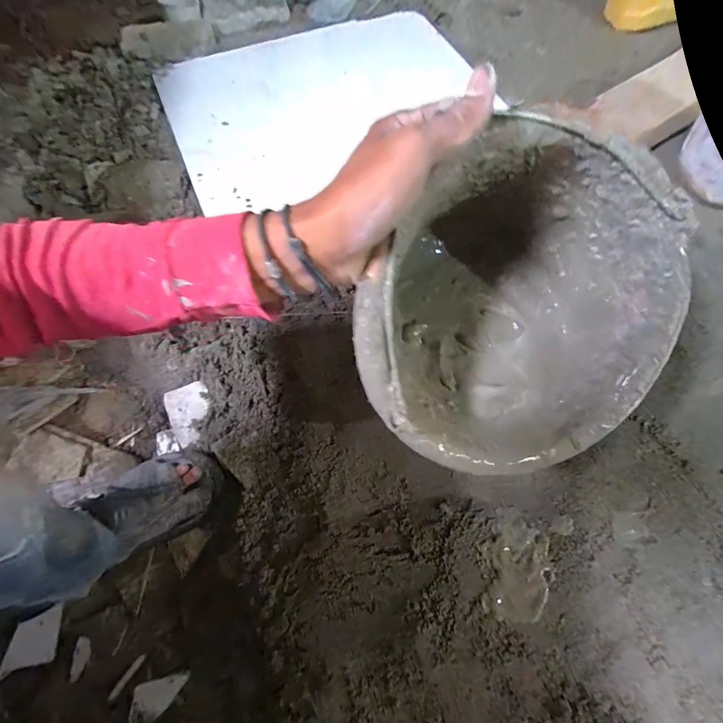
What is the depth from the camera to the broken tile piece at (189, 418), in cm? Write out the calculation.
Edge pixels: (179, 387), (196, 443)
Actual size parallel to the image plane: about 8.4 cm
Size in pixels = sqrt((196 - 179)^2 + (443 - 387)^2) = 59 px
Focal length: about 370 px
Distance from the camera = focal length * actual size / size in pixels = 370 * 8.4 / 59 = 52.7 cm
